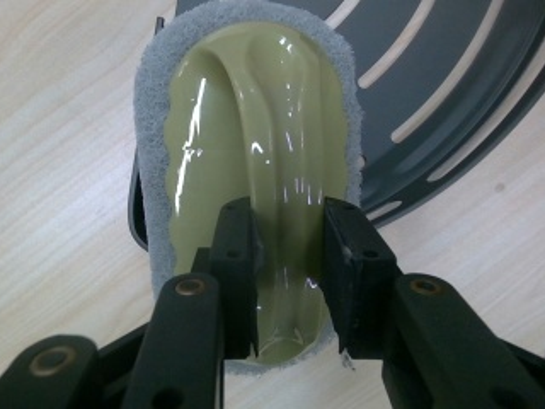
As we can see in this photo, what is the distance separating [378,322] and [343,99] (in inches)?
2.77

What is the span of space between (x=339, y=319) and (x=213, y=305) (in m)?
0.035

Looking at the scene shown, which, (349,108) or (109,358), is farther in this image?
(349,108)

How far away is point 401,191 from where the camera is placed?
239 millimetres

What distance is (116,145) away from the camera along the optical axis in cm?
22.2

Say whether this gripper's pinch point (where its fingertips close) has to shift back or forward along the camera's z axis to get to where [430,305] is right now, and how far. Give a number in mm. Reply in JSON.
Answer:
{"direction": "back", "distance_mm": 46}

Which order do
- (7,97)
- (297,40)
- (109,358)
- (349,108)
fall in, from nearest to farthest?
1. (109,358)
2. (297,40)
3. (349,108)
4. (7,97)

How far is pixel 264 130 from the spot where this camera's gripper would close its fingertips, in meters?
0.033

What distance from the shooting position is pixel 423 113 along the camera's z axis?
239mm

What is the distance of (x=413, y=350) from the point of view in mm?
64

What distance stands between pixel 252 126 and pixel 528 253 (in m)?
0.251

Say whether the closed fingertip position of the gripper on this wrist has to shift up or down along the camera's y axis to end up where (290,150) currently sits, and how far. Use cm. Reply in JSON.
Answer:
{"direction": "up", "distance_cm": 2.2}

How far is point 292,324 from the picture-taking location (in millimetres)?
111

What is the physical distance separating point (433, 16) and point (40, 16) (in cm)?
23.5

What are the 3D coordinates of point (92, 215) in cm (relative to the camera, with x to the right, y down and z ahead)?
(-11.3, 0.7, 22.7)

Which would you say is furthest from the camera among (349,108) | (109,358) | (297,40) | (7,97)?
(7,97)

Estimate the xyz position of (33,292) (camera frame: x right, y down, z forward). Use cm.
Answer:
(-15.5, 5.7, 22.9)

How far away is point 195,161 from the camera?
0.106 m

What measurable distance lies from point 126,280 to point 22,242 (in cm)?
6.9

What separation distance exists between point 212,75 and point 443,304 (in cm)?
7.8

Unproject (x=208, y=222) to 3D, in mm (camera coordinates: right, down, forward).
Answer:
(-19, 5, 111)

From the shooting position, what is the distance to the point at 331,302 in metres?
0.095

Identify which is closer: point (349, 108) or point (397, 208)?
point (349, 108)

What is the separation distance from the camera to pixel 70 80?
0.213 meters

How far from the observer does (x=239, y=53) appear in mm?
97

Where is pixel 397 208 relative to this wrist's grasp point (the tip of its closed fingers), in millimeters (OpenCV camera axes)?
(68, -5, 102)
